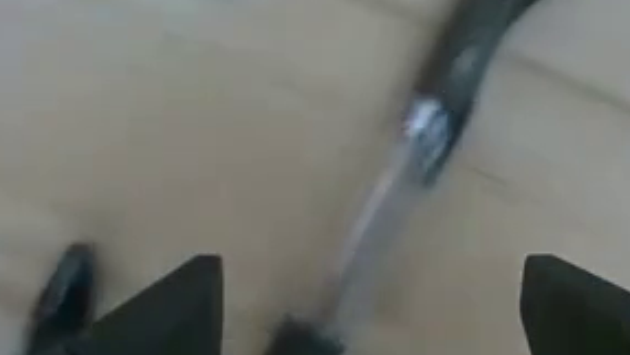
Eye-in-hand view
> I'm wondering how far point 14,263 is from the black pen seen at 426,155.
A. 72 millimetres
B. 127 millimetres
A
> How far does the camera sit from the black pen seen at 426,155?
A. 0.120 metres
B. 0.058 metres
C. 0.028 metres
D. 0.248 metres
A
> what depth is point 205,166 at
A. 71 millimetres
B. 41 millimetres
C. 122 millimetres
C
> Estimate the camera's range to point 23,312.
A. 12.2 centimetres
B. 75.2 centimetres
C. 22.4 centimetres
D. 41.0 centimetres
A
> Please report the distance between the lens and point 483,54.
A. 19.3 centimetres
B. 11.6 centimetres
B
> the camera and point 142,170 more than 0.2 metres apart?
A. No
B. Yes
A
